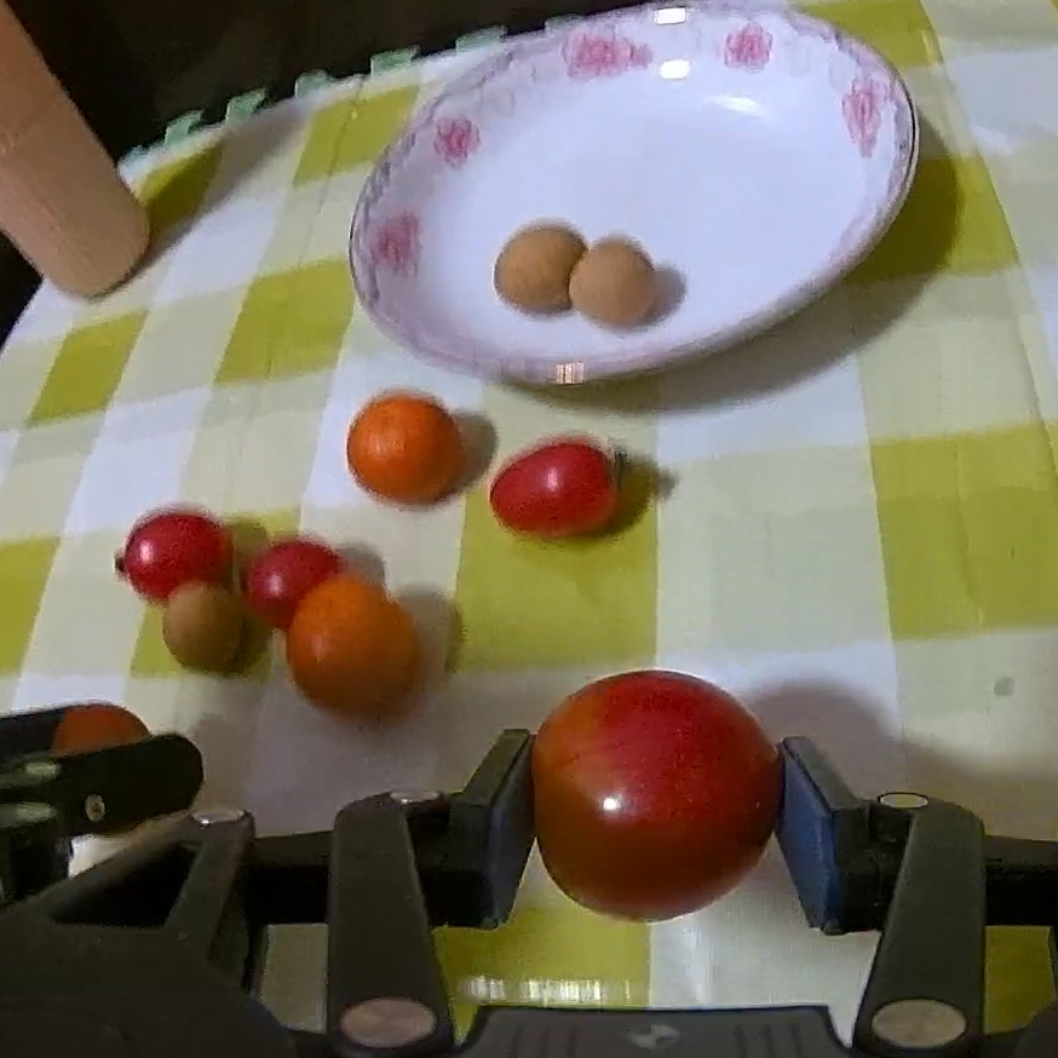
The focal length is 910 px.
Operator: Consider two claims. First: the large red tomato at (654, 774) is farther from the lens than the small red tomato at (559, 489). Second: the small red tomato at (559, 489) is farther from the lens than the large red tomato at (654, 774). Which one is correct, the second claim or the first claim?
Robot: The second claim
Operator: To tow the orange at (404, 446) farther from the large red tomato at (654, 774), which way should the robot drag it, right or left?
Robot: Left
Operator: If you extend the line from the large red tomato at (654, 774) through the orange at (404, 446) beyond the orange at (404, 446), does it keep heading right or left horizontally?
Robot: Left
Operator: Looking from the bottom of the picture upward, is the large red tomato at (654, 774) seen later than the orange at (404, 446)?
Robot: No
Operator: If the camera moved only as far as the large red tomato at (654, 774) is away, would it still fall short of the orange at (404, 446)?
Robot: Yes
